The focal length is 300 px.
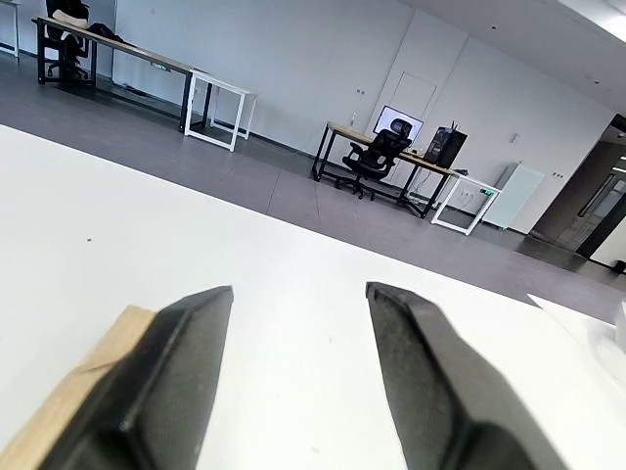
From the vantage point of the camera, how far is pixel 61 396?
0.377 ft

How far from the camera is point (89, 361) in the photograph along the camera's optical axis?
0.431 feet

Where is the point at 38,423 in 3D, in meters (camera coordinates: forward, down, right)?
(0.104, 0.059, -0.097)

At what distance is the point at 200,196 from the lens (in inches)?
14.07

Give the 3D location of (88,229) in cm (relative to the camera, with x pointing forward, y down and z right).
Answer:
(24.3, -2.4, -18.0)

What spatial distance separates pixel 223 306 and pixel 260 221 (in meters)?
0.273

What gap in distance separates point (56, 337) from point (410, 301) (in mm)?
187

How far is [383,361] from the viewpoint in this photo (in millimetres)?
87

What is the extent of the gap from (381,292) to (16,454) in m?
0.130

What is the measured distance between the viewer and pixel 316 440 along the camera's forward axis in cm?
16.1

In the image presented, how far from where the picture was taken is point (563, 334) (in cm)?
38.4

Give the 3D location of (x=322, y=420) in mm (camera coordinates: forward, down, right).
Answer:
(171, 93, 8)

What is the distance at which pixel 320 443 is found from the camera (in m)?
0.160

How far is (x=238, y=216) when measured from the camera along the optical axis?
1.138 feet

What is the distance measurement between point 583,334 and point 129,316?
535mm

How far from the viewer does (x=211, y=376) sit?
8.2 cm
